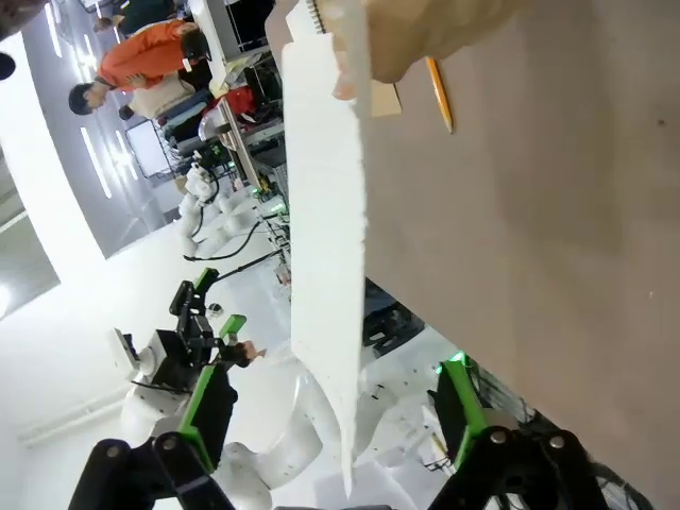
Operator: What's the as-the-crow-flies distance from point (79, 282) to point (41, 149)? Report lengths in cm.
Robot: I get 139 centimetres.
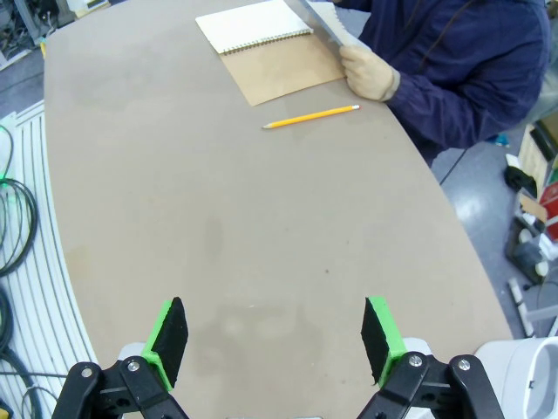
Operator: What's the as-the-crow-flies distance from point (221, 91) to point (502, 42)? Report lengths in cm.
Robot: I get 51 centimetres.
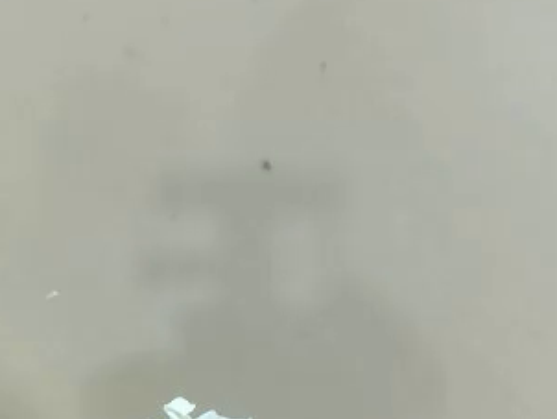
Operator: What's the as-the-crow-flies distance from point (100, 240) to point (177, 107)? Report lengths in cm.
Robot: I get 7 centimetres.
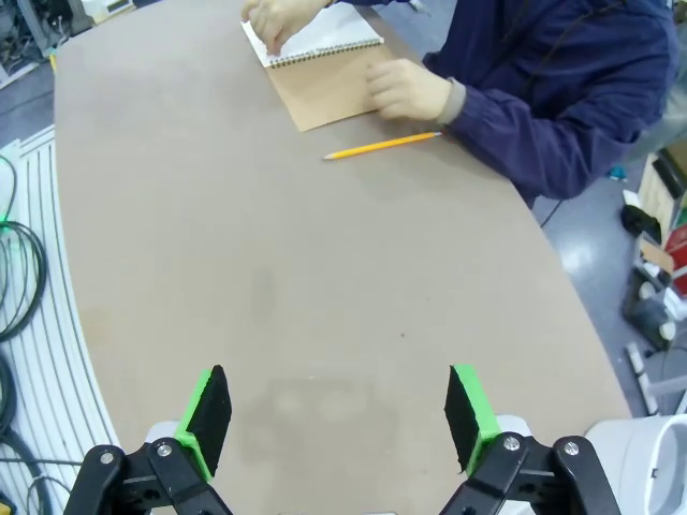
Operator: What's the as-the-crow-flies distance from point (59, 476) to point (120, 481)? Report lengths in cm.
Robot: I get 59 centimetres.
